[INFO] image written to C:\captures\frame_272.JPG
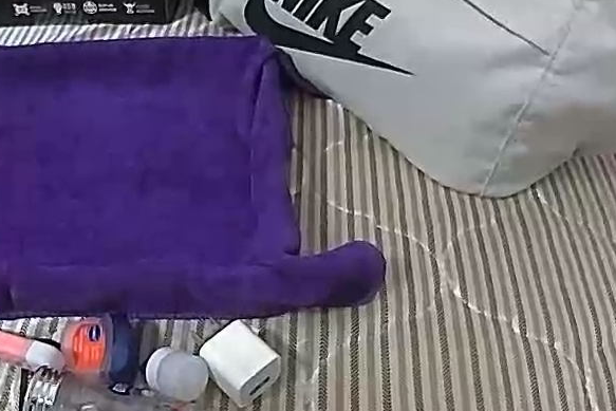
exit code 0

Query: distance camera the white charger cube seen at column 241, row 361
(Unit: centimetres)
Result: 29.5 centimeters
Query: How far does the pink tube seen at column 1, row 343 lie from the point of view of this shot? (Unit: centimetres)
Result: 30.5 centimeters
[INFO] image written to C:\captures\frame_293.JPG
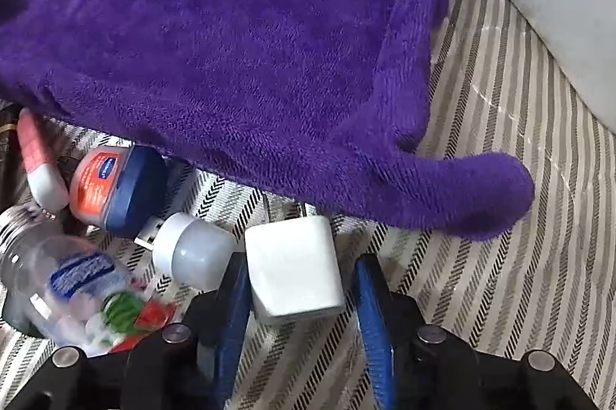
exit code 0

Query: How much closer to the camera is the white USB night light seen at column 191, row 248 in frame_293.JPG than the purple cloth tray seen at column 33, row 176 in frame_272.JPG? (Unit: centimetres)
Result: 29.1 centimeters
